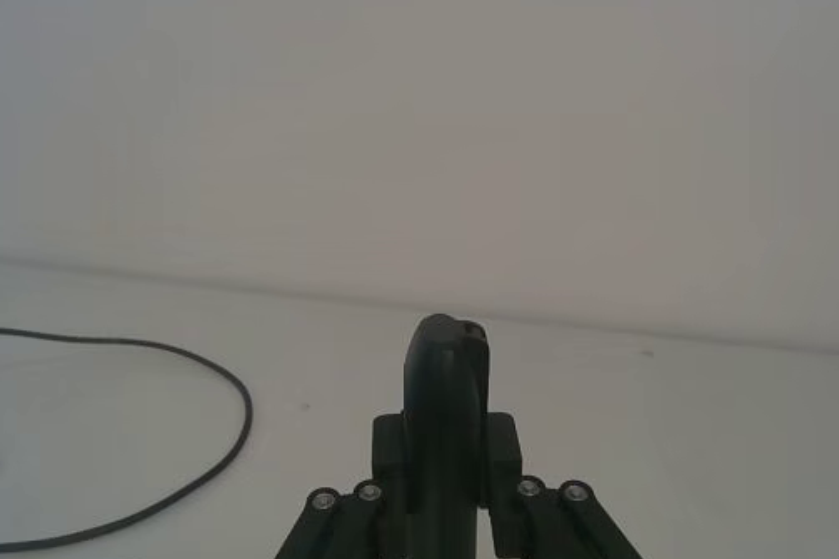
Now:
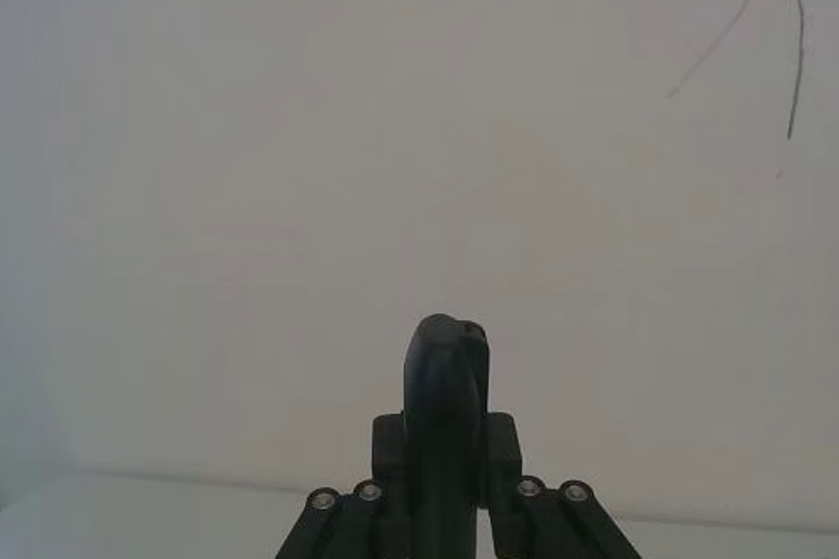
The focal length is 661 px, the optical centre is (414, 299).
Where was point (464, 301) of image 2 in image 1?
[349, 73]
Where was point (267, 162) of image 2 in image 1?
out of view
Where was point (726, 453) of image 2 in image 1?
[579, 256]
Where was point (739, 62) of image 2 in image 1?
out of view
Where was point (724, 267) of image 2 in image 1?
[610, 66]
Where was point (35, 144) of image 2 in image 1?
out of view
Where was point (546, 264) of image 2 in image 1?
[439, 41]
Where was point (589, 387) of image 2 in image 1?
[463, 180]
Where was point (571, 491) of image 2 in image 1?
on the gripper
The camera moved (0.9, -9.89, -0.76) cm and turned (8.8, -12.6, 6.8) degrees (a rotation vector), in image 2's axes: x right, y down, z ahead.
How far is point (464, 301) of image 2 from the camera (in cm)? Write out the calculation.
In image 1: (349, 73)
Lens distortion: small
Without the rotation = (349, 73) rotated by (-8.8, 12.6, -6.8) degrees = (475, 182)
Disparity in y = 182 - 301 = -119 px
Pixels from centre = 182 - 299 = -117 px
Depth = (focal length * move down - pixels from centre * move ahead) / disparity = (661 * (-9.89) - (-117) * (-0.76)) / (-119) = (-6537.29 - 88.92) / (-119) = -6626.21 / (-119) = 55.7 cm
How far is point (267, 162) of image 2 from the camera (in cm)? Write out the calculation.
In image 1: out of view, so can't triangulate
Depth ~ 57.6 cm
